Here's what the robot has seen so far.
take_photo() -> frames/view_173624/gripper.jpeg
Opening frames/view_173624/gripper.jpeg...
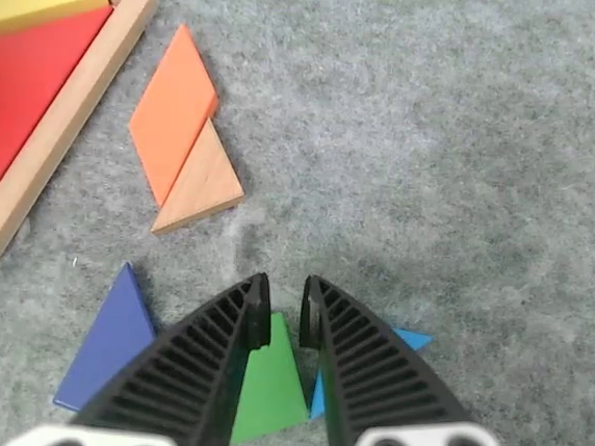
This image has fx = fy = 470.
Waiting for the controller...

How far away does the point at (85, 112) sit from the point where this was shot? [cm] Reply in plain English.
Estimated at 18.6 centimetres.
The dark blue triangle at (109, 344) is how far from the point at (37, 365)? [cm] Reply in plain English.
Best guess: 2.9 centimetres.
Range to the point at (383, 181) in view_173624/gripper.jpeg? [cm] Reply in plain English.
The point at (383, 181) in view_173624/gripper.jpeg sits about 18.6 centimetres away.
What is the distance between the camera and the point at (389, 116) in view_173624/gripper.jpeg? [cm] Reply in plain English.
Close to 19.4 centimetres.
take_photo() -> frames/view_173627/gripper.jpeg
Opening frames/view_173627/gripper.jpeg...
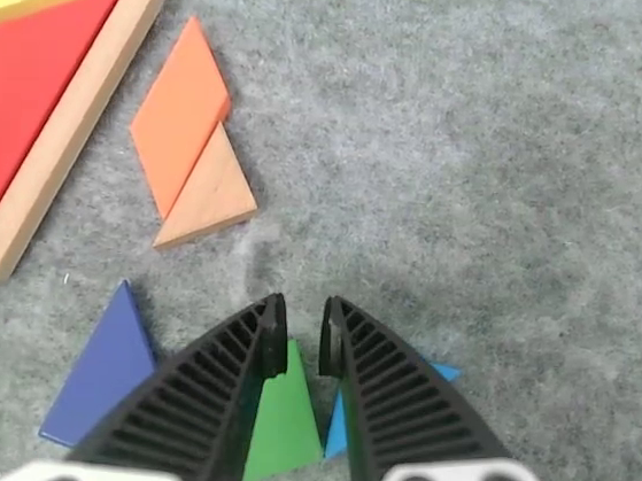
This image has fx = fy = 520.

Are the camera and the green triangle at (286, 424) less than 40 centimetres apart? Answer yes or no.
yes
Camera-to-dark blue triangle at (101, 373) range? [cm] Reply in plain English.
Looks like 15.6 centimetres.
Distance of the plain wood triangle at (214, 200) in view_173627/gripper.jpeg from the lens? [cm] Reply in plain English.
It's 17.3 centimetres away.
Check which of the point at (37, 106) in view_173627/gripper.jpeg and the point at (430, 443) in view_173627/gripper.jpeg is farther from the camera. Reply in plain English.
The point at (37, 106) in view_173627/gripper.jpeg.
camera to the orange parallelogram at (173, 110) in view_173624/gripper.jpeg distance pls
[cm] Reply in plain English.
I'd say 18.2 centimetres.
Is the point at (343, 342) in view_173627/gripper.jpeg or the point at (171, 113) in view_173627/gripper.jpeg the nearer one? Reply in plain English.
The point at (343, 342) in view_173627/gripper.jpeg is in front.
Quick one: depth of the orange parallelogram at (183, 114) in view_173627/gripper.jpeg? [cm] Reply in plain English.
18.0 centimetres or so.
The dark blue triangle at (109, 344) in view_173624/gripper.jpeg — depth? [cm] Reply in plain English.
Its depth is about 15.8 centimetres.
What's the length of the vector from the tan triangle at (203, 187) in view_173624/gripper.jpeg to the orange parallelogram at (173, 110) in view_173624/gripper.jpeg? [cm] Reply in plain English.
It's about 3.4 centimetres.
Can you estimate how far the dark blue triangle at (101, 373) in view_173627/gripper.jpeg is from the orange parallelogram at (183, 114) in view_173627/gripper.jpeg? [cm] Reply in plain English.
Roughly 8.9 centimetres in a straight line.
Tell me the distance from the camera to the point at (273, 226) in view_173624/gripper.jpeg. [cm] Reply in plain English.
Estimated at 18.0 centimetres.
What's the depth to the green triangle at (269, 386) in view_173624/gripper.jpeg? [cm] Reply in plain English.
It's roughly 15.9 centimetres from the lens.
